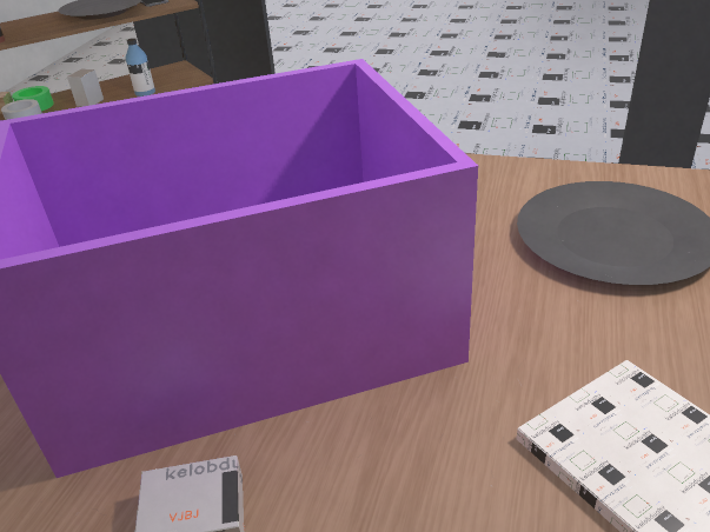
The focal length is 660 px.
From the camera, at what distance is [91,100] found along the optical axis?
212.2 cm

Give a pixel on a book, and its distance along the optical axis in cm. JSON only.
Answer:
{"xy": [684, 491], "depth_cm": 51.3}

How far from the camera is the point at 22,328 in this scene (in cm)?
49.2

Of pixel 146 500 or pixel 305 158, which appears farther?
pixel 305 158

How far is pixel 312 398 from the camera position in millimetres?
626

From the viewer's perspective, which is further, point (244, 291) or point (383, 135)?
point (383, 135)

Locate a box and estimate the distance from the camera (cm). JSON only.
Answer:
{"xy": [190, 511], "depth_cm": 51.1}

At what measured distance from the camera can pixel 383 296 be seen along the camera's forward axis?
0.58 m

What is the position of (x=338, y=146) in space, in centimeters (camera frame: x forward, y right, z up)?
(81.4, -2.0, 14.6)

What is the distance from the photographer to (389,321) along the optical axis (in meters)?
0.60

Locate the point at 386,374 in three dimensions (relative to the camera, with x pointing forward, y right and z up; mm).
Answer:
(640, 31, -106)

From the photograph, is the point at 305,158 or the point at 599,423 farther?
the point at 305,158

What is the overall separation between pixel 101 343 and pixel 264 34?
2348 mm

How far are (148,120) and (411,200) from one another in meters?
0.35

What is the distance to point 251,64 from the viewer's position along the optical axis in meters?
2.74

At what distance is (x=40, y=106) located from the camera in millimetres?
2118

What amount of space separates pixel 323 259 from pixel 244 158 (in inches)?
11.42

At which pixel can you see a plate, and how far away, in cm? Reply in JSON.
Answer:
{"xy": [619, 232], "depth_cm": 83.3}

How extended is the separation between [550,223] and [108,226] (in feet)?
1.80

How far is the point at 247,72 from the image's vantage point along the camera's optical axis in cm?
276.4
